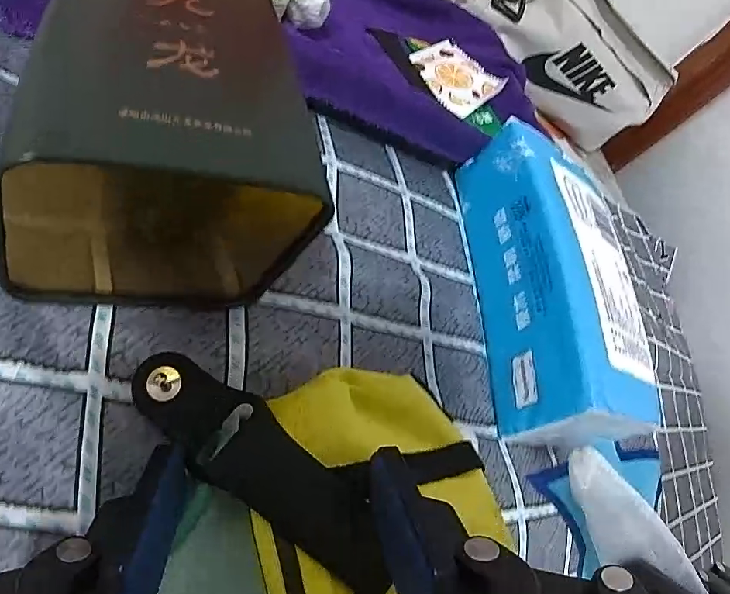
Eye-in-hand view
Of the point at (484,338) and the point at (21,456), the camera is farther from the point at (484,338).
Of the point at (295,112) and the point at (545,519), the more distant from the viewpoint is the point at (545,519).
The point at (110,461) is at a depth of 0.107 metres.
The 3D distance between the point at (21,456) and the point at (484,338) comes to 0.199 metres.
The point at (239,364) sits deeper in the scene than the point at (346,555), by 0.042 metres.
The distance from the point at (545,519) to the point at (346,555) is 0.139 metres.
